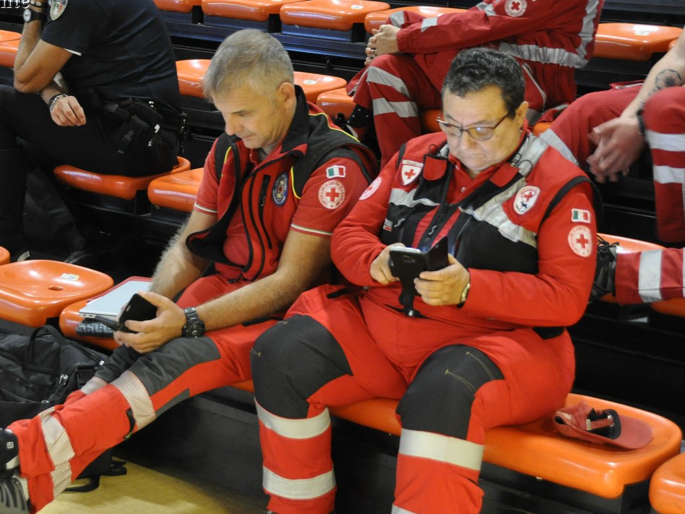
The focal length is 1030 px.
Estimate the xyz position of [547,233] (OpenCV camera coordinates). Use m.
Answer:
(0.41, -0.05, 2.08)

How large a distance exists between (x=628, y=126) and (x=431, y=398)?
3.47 ft

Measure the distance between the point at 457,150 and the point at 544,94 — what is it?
105 centimetres

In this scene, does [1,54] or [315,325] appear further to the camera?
[1,54]

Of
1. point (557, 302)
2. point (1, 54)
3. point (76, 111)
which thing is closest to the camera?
point (557, 302)

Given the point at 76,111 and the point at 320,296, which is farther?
the point at 76,111

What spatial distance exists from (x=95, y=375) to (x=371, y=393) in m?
0.65

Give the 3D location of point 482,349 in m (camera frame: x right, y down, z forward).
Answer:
(0.28, 0.19, 2.06)

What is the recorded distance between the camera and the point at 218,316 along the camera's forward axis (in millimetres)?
2409

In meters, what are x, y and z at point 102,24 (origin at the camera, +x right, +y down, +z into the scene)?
(-0.77, -0.74, 3.30)

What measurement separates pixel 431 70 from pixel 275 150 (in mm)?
878

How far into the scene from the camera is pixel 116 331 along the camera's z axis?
2.36 metres

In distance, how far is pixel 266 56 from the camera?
2365 millimetres

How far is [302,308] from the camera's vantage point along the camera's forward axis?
2.31 m

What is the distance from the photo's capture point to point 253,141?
2440mm

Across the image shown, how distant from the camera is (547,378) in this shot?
6.83 ft

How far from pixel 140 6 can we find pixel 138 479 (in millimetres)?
1624

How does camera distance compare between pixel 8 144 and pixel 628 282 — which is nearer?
pixel 628 282

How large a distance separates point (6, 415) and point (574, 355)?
137 cm

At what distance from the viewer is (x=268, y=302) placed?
2.43 metres

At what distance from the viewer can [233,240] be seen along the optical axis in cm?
261

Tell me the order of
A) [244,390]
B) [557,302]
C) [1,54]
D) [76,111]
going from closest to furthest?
1. [557,302]
2. [244,390]
3. [76,111]
4. [1,54]

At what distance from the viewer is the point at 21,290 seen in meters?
2.81
